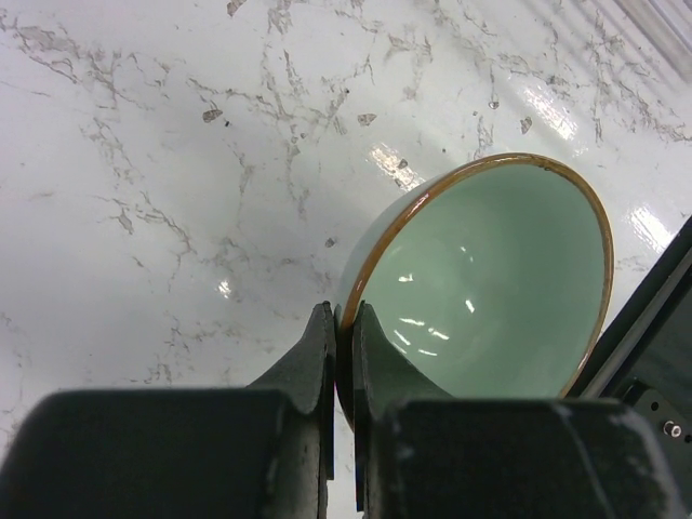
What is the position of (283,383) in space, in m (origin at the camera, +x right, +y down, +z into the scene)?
(-0.013, 0.023, 0.081)

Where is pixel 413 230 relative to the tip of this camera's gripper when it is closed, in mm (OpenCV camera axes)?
(25, -30, 16)

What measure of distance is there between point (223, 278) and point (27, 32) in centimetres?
15.2

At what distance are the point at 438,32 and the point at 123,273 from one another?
0.737 feet

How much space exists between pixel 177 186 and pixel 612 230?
0.910 ft

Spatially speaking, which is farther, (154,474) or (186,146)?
(186,146)

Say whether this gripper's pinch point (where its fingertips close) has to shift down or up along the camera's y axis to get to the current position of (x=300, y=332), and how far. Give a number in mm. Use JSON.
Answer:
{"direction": "down", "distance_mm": 22}

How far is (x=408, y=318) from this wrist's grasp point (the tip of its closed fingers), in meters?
0.035

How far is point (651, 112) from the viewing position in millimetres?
286

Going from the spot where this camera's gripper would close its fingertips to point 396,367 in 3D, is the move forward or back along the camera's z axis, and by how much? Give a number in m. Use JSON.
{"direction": "back", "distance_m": 0.059}

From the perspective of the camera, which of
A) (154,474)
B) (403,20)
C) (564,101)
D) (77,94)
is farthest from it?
(564,101)

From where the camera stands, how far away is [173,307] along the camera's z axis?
0.229 meters

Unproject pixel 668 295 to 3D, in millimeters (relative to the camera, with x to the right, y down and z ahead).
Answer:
(229, 25, 304)

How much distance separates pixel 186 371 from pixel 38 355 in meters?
0.073

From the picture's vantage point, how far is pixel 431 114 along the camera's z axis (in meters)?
0.253

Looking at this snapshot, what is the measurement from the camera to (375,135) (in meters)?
0.246

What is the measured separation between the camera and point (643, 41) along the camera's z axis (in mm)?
281

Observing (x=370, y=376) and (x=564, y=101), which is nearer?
(x=370, y=376)

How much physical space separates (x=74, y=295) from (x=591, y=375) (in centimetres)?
33.0

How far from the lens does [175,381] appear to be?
232mm

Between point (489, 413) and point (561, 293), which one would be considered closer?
point (489, 413)

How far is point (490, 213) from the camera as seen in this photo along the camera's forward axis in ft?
0.541

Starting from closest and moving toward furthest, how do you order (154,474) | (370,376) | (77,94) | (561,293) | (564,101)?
(154,474) < (370,376) < (561,293) < (77,94) < (564,101)

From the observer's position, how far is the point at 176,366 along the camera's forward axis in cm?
23.1

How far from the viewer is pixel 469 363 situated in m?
0.181

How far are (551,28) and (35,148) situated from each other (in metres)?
0.305

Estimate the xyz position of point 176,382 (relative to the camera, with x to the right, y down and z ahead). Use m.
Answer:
(-0.096, 0.066, 0.232)
